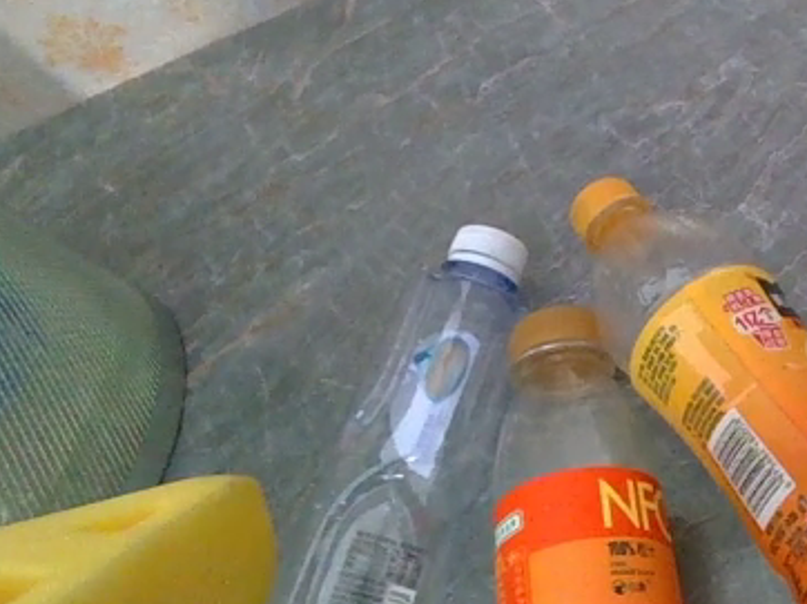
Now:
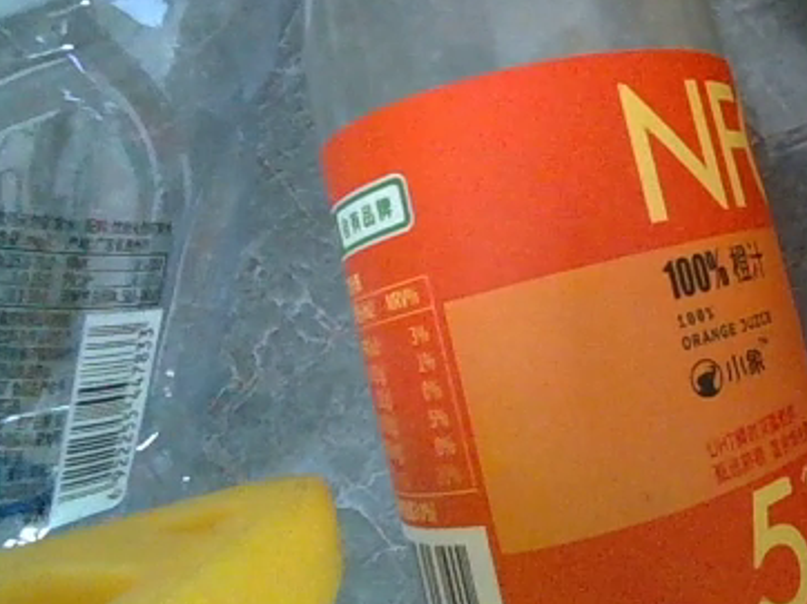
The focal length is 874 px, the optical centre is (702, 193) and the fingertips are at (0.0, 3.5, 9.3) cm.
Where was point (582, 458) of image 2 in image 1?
out of view
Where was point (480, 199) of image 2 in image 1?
[544, 517]
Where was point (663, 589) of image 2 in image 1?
out of view
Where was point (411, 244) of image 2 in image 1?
[520, 534]
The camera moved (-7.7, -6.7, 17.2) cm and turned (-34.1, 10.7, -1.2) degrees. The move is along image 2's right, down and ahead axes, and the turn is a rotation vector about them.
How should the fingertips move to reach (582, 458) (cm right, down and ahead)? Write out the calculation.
In image 1: out of view, so can't triangulate
Estimated depth ≈ 9.3 cm
Right of the camera = (x - centre x) × depth / focal length = (582 - 702) × 9.3 / 874 = -1.3 cm
Down from the camera = (y - centre y) × depth / focal length = (458 - 193) × 9.3 / 874 = 2.8 cm
From the fingertips = (right, down, depth) - fingertips = (-1.3, 2.8, 9.3) - (0.0, 3.5, 9.3) = (-1.3, -0.7, 0.0) cm
If I closed now, would that point be between the fingertips? yes
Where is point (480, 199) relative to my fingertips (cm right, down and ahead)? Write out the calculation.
In image 1: (544, 517)
Lens distortion: small
Without the rotation = (544, 517) rotated by (34.1, -10.7, 1.2) degrees = (370, -25)
Shift in y = -25 - 199 = -224 px
Pixels from centre = -25 - 193 = -218 px
Depth = (focal length × move down - pixels from centre × move ahead) / shift = (874 × (-6.7) - (-218) × 17.2) / (-224) = (-5855.8 - (-3749.6)) / (-224) = -2106.2 / (-224) = 9.4 cm
Right of the camera = (x - centre x) × depth / focal length = (480 - 702) × 9.4 / 874 = -2.4 cm
Down from the camera = (y - centre y) × depth / focal length = (199 - 193) × 9.4 / 874 = 0.1 cm
From the fingertips = (right, down, depth) - fingertips = (-2.4, 0.1, 9.4) - (0.0, 3.5, 9.3) = (-2.4, -3.4, 0.1) cm
If I closed now, would that point be between the fingertips? no
